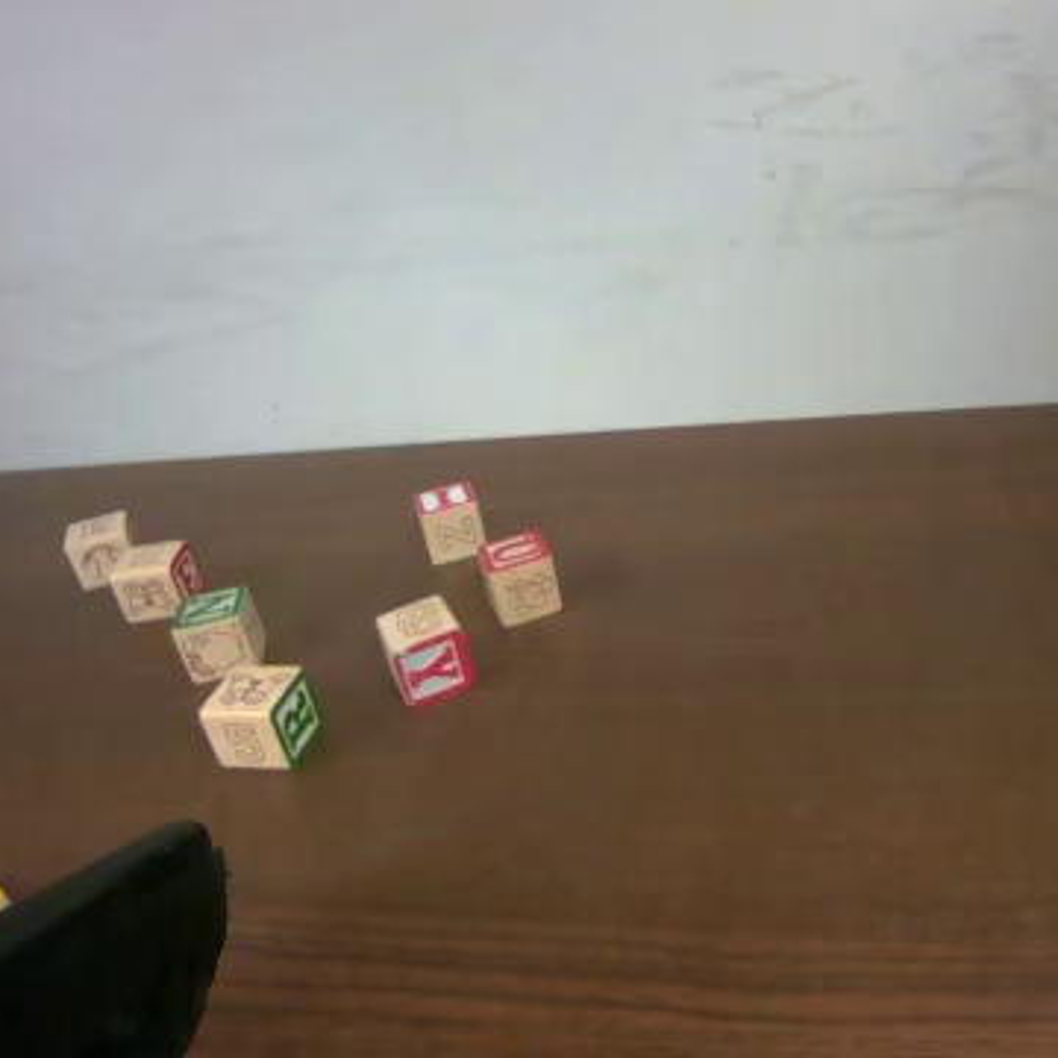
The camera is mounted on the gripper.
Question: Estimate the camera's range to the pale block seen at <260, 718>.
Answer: About 361 mm.

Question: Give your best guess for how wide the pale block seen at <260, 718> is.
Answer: About 43 mm.

